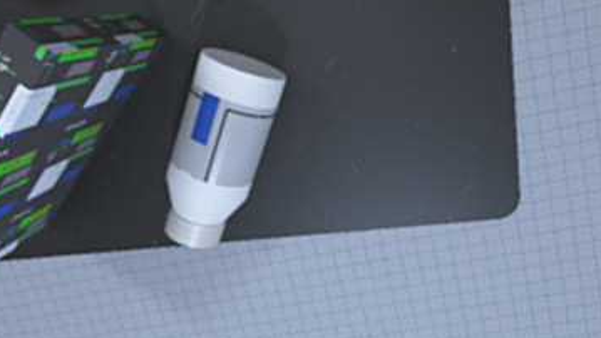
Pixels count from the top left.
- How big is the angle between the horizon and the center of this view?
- 71 deg
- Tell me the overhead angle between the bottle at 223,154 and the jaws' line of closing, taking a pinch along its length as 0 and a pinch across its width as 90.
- 71 deg
